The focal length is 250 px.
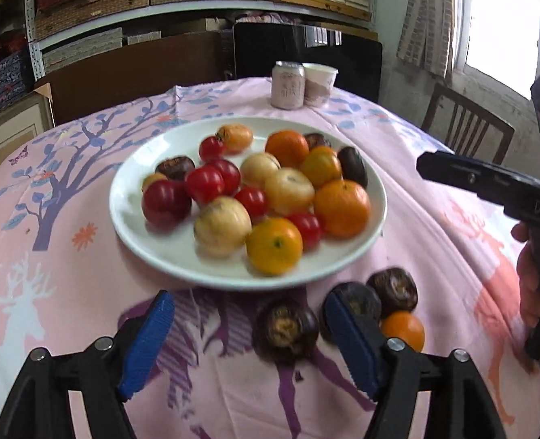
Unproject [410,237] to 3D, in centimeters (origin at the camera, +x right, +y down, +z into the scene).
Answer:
(14.0, 1.6, 21.8)

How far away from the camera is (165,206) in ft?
0.56

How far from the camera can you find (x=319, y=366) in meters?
0.13

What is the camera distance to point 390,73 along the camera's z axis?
1305 millimetres

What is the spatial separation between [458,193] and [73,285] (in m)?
0.46

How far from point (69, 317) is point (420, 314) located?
10.72 inches

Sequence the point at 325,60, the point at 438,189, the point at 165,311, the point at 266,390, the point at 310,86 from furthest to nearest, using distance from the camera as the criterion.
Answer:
the point at 325,60 → the point at 310,86 → the point at 438,189 → the point at 266,390 → the point at 165,311

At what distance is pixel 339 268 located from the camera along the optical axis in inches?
5.77

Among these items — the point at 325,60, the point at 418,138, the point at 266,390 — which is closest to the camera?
the point at 266,390

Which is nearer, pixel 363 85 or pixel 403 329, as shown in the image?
pixel 403 329

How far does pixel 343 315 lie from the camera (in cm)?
9.6

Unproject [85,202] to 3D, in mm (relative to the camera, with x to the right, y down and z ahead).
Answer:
(-205, -22, 222)

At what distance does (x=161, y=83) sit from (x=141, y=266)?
3.517ft

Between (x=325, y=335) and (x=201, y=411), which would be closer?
(x=201, y=411)

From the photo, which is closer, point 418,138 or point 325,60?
point 418,138

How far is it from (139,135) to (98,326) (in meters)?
0.32

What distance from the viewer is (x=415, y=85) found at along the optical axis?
3.964ft

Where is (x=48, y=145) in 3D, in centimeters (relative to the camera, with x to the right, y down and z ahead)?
(-43.2, -15.5, 32.9)

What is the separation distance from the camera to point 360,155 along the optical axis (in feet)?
0.71

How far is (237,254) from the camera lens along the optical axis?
0.18 m

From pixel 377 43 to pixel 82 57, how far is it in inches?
63.20

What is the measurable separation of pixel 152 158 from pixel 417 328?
0.28m

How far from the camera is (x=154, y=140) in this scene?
0.832 feet
